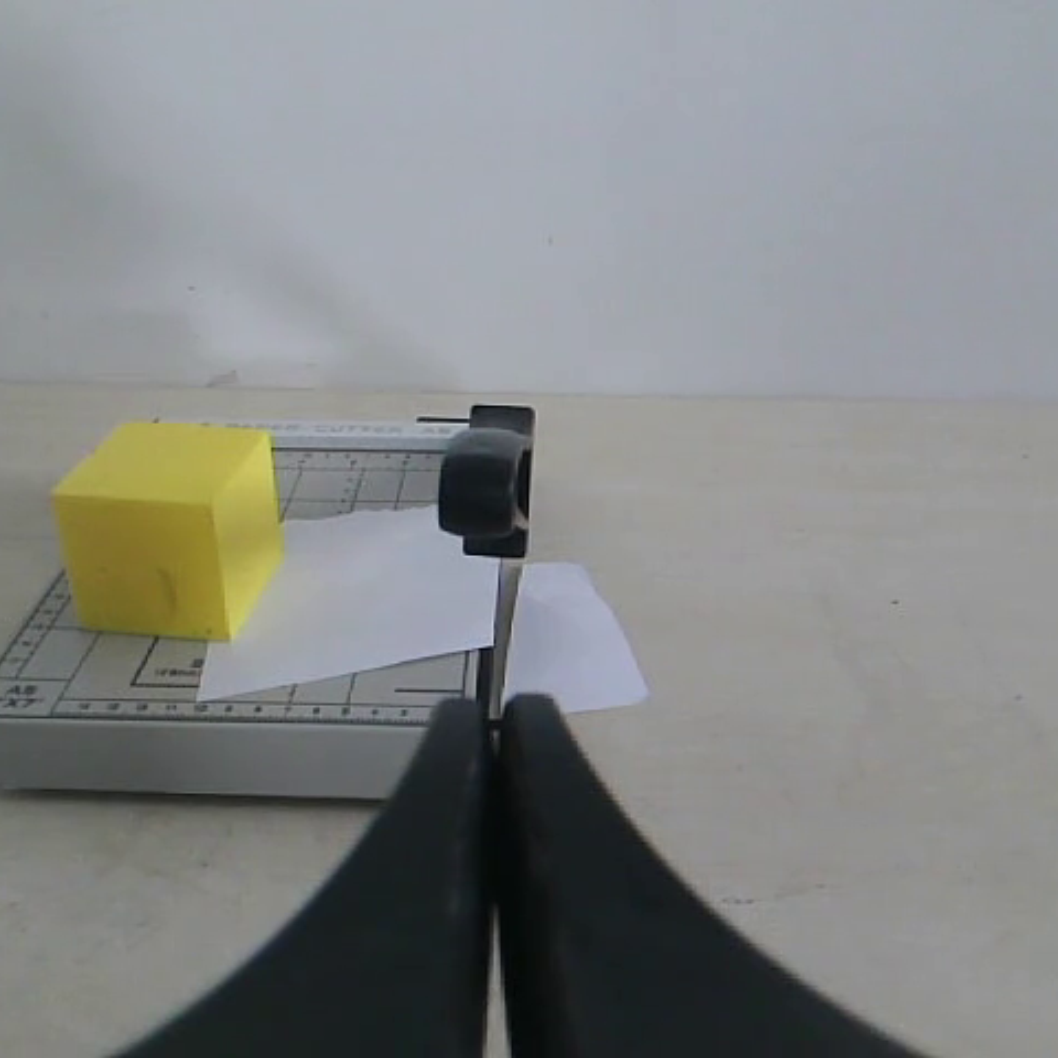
Could the gripper sweep through the whole right half of the photo and hit the yellow cube at pixel <170, 516>? no
After flipping this image so left swaps with right, is the yellow cube at pixel <170, 516> on the right or left? right
